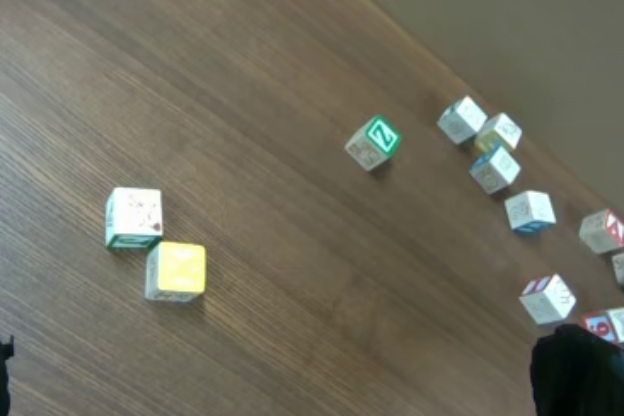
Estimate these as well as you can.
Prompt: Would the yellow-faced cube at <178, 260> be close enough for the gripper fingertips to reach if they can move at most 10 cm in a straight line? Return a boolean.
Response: False

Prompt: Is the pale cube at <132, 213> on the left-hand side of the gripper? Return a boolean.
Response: True

